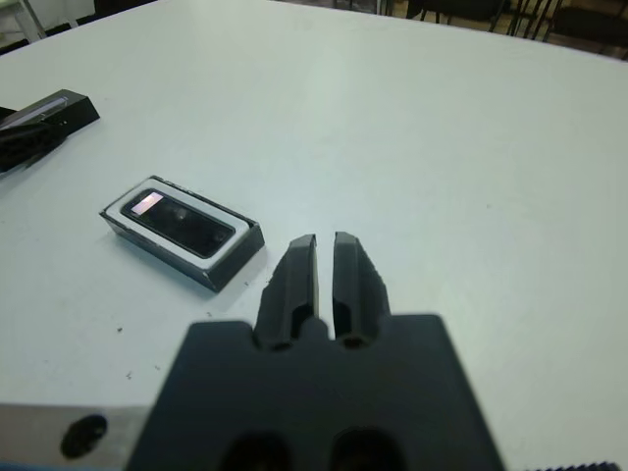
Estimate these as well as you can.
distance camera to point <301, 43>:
47.4 centimetres
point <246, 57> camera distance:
44.7 centimetres
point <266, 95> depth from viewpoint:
36.3 centimetres
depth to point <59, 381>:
15.4 centimetres
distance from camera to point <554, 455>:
12.6 centimetres
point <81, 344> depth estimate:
16.6 centimetres
